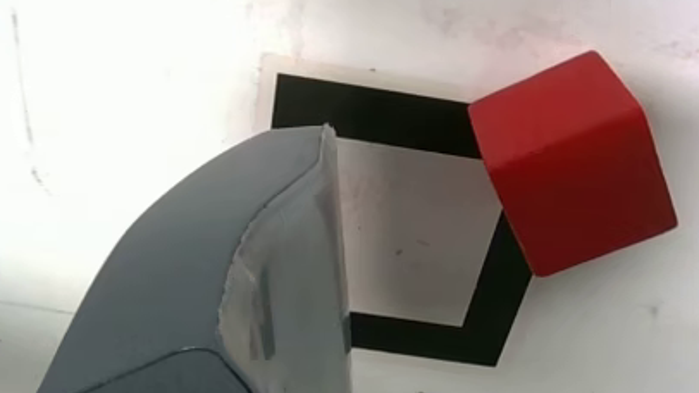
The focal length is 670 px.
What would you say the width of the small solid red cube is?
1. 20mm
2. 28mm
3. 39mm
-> 3
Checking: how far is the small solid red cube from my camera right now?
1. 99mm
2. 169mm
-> 2
